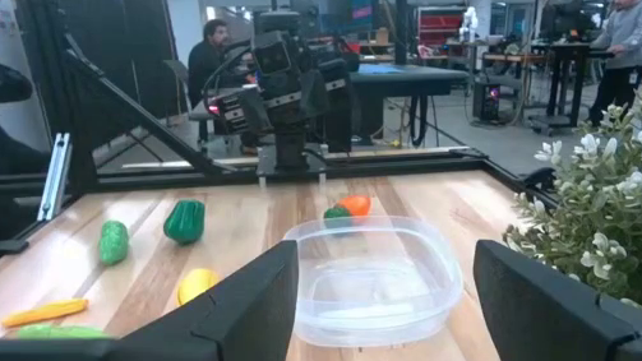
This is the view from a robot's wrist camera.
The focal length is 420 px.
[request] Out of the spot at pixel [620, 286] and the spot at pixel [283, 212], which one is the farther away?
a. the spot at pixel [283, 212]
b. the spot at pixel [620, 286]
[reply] a. the spot at pixel [283, 212]
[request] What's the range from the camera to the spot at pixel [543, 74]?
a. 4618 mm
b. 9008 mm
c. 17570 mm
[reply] a. 4618 mm
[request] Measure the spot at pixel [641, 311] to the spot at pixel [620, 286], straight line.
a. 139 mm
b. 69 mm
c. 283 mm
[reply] a. 139 mm
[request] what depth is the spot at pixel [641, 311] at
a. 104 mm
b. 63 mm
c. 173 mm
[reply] b. 63 mm
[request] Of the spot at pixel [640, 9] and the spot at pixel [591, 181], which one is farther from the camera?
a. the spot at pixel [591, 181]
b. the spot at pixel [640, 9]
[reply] b. the spot at pixel [640, 9]
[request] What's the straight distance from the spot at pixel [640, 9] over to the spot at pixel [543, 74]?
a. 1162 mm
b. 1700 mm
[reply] a. 1162 mm
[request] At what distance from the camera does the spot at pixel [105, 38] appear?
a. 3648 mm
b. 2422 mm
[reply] a. 3648 mm
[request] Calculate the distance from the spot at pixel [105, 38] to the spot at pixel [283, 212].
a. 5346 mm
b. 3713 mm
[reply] b. 3713 mm
